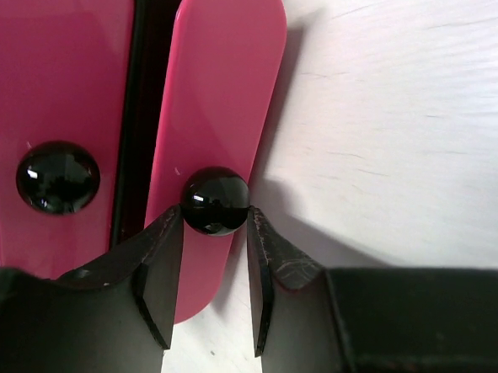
State the distance between the gripper fingertips and the round black knob located at (58, 176).
[A] 536mm [B] 66mm [C] 132mm [D] 266mm
B
